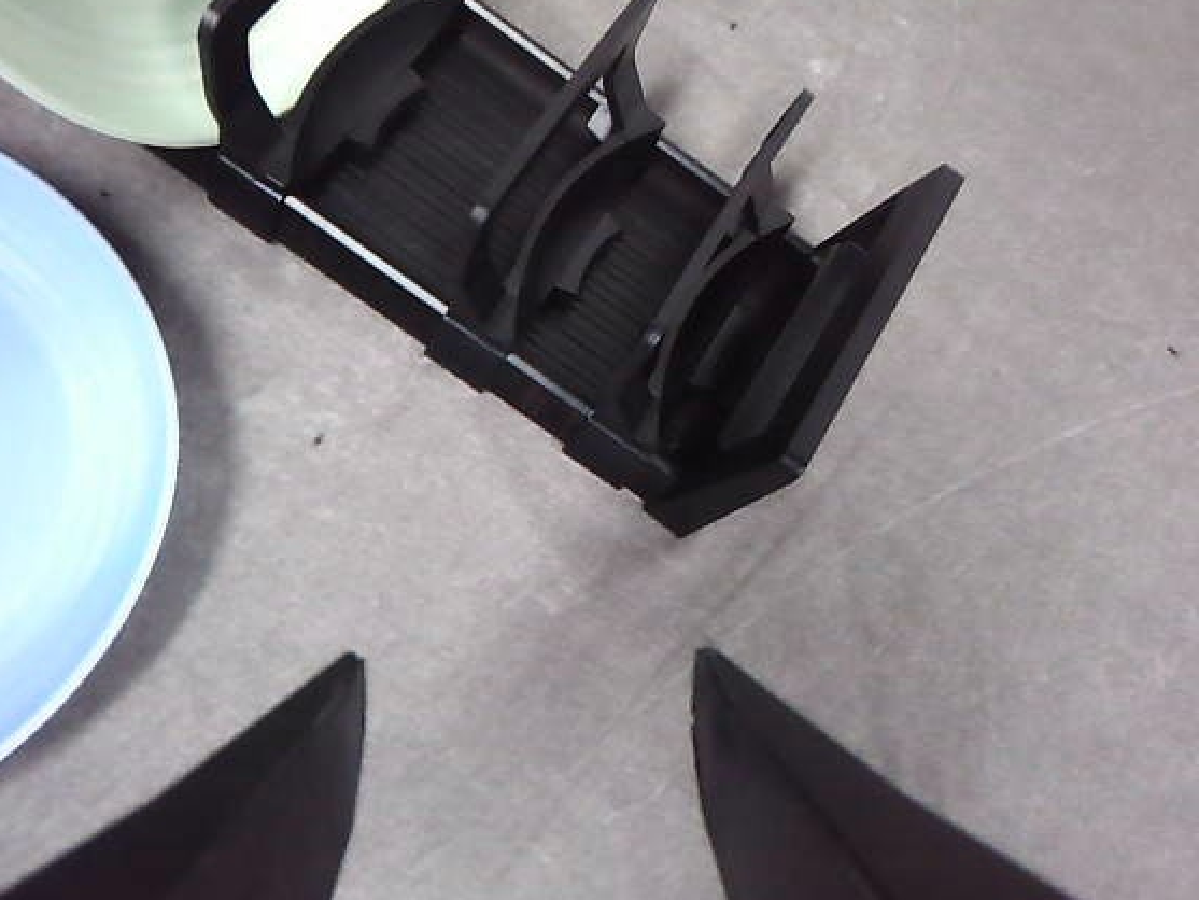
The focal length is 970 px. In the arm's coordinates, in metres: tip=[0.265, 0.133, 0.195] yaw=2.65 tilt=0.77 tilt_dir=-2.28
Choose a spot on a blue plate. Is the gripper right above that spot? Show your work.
Blue plate: pixel (1, 481)
Spot straight below the gripper: (403, 769)
Error right in the picture ≈ -0.117 m
Error up in the picture ≈ 0.074 m
Picture right, in the arm's axes = (cos(yaw), sin(yaw)) = (cos(2.65), sin(2.65)) = (-0.882, 0.472)
Picture up, in the arm's axes = (-sin(yaw), cos(yaw)) = (-0.472, -0.882)
Move = error right × picture right + error up × picture up = -0.117 × (-0.882, 0.472) + 0.074 × (-0.472, -0.882) = (0.068, -0.120) m
Target = tip + move = (0.265, 0.133) + (0.068, -0.120) = (0.333, 0.013) m
Length of the move = √(0.068² + (-0.120)²) = 0.138 m
Lined up (within 0.02 m)? 0.138 ≥ 0.02, so no
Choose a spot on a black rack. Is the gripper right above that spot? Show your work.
Black rack: pixel (498, 194)
Spot straight below the gripper: (403, 769)
Error right in the picture ≈ 0.009 m
Error up in the picture ≈ 0.138 m
Picture right, in the arm's axes = (cos(yaw), sin(yaw)) = (cos(2.65), sin(2.65)) = (-0.882, 0.472)
Picture up, in the arm's axes = (-sin(yaw), cos(yaw)) = (-0.472, -0.882)
Move = error right × picture right + error up × picture up = 0.009 × (-0.882, 0.472) + 0.138 × (-0.472, -0.882) = (-0.073, -0.117) m
Target = tip + move = (0.265, 0.133) + (-0.073, -0.117) = (0.192, 0.016) m
Length of the move = √((-0.073)² + (-0.117)²) = 0.138 m
Lined up (within 0.02 m)? 0.138 ≥ 0.02, so no
